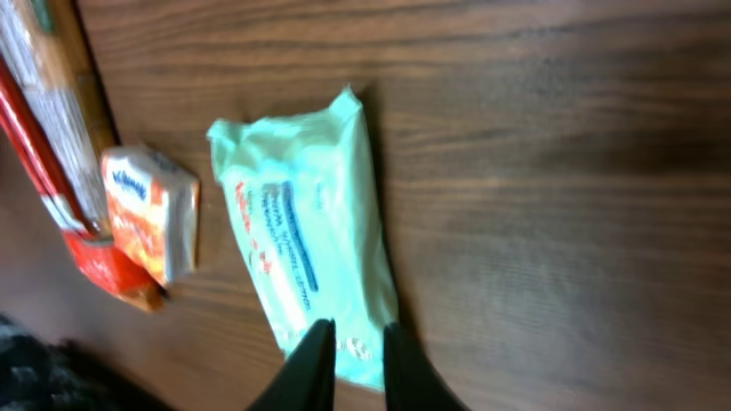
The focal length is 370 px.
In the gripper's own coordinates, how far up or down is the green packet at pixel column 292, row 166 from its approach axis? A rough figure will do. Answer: It's 3 cm up in the gripper's frame.
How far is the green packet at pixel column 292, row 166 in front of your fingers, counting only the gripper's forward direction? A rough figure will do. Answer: Looks like 6 cm.
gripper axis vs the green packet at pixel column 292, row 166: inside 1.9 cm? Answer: Nope
